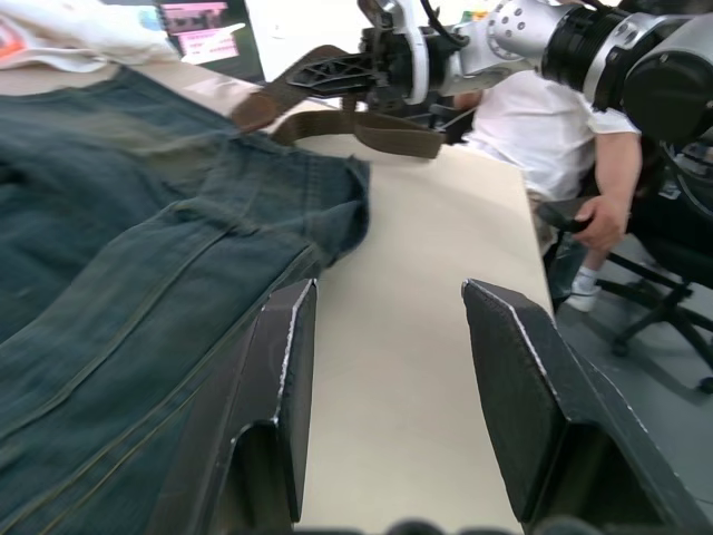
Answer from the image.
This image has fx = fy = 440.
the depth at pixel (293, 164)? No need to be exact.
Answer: 397 mm
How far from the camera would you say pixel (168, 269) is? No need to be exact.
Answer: 230 mm
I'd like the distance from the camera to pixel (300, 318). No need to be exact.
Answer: 75 mm
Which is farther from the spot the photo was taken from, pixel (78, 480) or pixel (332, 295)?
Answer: pixel (332, 295)
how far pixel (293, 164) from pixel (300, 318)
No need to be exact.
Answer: 341 mm
